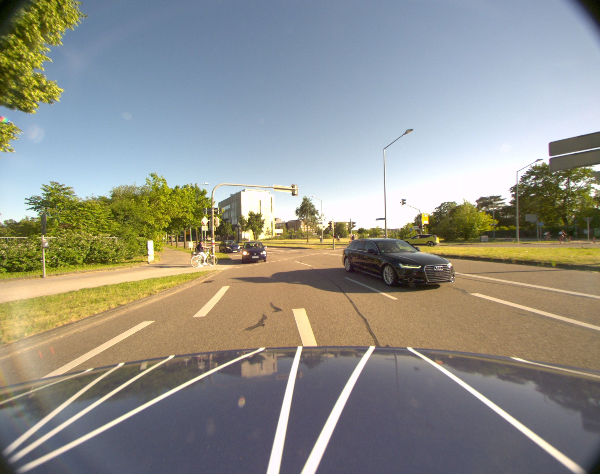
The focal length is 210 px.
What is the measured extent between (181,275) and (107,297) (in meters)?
3.44

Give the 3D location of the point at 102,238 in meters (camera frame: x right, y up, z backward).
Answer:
(-14.31, -0.09, -15.54)

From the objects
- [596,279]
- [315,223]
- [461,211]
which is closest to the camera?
[596,279]

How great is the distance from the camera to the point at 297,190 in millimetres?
17827

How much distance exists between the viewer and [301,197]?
5158cm

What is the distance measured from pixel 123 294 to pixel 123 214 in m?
14.9

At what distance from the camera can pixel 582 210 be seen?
45225 mm

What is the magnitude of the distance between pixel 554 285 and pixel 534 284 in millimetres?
479

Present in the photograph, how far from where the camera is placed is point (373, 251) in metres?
9.13

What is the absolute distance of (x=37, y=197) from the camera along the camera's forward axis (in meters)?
15.0

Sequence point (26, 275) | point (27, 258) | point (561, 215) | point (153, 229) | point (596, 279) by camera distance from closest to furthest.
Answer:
1. point (596, 279)
2. point (26, 275)
3. point (27, 258)
4. point (153, 229)
5. point (561, 215)

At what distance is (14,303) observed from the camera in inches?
240

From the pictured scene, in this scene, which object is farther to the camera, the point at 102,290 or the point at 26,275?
the point at 26,275

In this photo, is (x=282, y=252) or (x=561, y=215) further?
(x=561, y=215)

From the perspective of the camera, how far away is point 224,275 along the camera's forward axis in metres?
10.6

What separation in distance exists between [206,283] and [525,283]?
11.0 metres

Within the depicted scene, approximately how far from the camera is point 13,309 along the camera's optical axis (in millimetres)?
5623

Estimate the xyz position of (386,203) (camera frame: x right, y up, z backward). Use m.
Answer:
(8.19, 3.11, -20.16)

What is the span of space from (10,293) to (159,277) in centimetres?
418

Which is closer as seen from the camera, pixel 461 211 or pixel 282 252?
pixel 282 252

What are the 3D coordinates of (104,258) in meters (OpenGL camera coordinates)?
(-13.49, -1.49, -14.80)

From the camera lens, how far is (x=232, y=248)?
2472 centimetres

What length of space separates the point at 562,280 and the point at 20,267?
76.4ft
